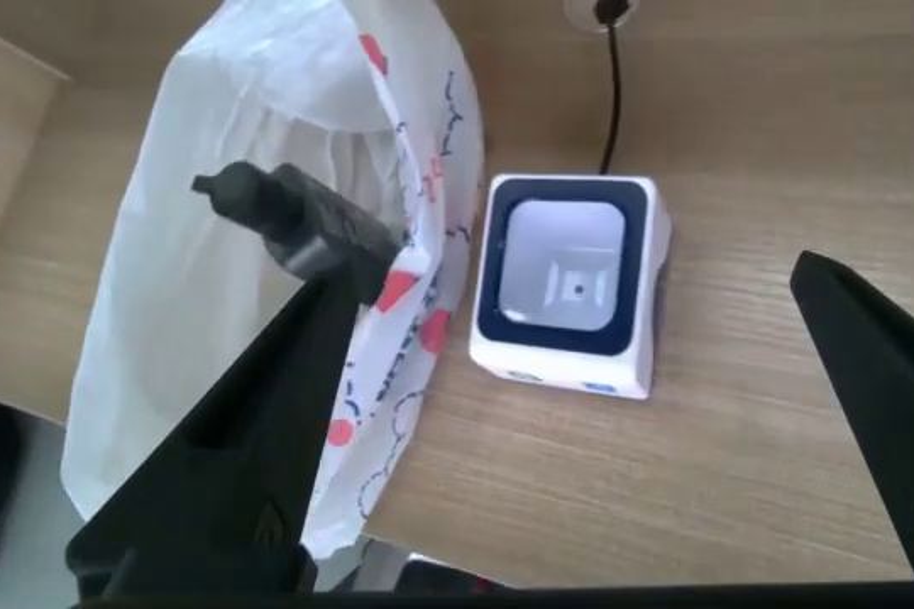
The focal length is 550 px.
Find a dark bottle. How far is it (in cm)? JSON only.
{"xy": [322, 235], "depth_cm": 29.8}
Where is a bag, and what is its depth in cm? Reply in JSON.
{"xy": [322, 85], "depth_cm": 37.4}
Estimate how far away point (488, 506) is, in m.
0.33
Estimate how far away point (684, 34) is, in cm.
39.1
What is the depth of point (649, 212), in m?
0.28
